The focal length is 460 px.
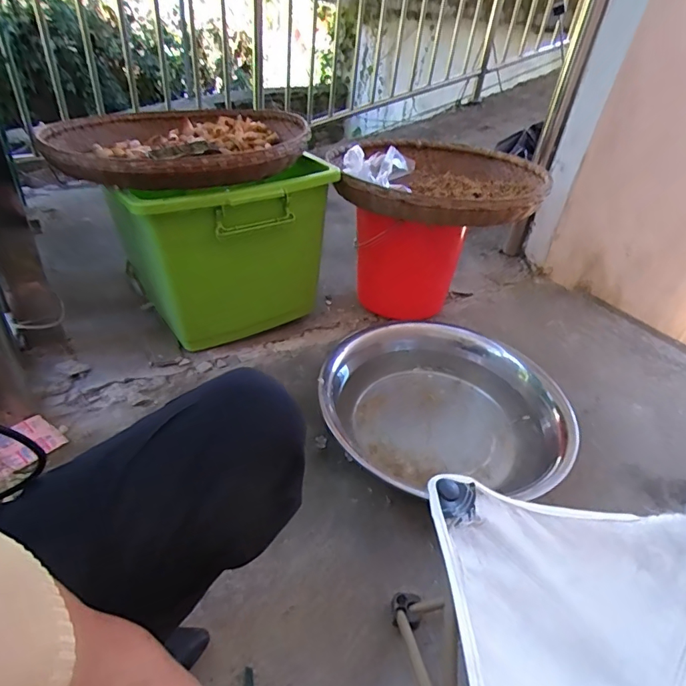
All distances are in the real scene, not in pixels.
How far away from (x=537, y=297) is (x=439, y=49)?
1.74m

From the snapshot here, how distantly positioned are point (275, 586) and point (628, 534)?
1.511 feet

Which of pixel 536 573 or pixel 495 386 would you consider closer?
pixel 536 573

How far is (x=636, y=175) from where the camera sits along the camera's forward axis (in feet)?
4.98

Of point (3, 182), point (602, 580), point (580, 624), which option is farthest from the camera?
point (3, 182)

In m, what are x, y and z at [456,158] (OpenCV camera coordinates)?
(0.321, -0.520, 1.311)

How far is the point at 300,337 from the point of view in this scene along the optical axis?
3.720ft

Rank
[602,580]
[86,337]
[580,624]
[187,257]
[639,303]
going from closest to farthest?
[580,624], [602,580], [187,257], [86,337], [639,303]

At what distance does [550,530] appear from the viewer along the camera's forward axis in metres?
0.51

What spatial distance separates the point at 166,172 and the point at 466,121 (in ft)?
7.10

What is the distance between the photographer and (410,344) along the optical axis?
100.6cm

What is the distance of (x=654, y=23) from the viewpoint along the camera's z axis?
3.678 feet

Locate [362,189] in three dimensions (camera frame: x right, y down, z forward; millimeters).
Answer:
(41, -317, 959)

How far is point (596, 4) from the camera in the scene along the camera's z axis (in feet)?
3.80

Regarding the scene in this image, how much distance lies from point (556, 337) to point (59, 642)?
4.069 ft

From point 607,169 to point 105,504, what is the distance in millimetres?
1571

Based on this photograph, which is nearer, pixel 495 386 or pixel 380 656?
pixel 380 656

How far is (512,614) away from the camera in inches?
16.58

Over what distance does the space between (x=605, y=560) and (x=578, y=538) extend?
31mm

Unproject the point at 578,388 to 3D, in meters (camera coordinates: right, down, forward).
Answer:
(0.551, 0.106, 1.089)

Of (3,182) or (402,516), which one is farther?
(3,182)

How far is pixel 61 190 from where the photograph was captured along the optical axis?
5.429 ft

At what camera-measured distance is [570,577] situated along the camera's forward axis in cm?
46.7
